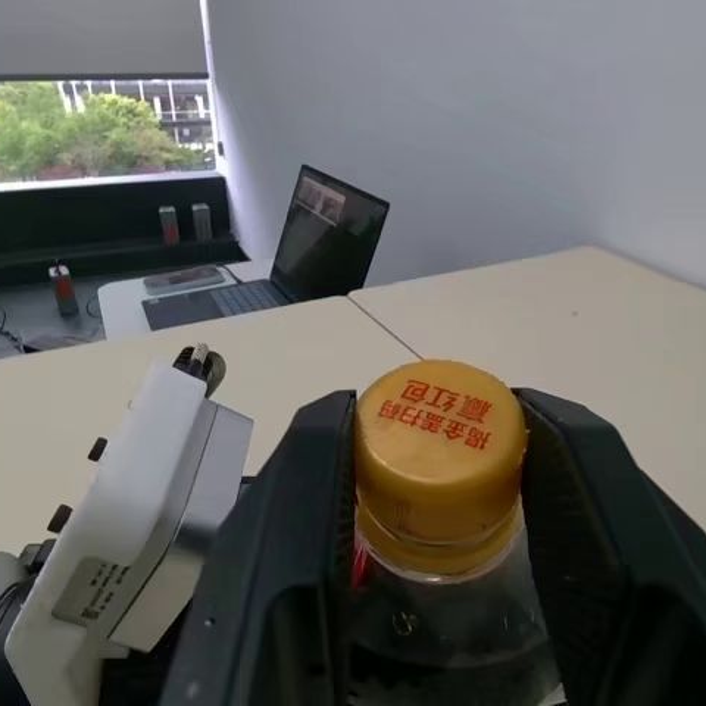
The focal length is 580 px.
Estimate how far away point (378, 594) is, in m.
0.10
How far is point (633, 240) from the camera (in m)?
0.71
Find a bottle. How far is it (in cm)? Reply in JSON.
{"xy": [447, 624], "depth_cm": 9.7}
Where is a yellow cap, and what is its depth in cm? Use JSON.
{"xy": [441, 437], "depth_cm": 8.4}
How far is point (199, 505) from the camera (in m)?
0.10
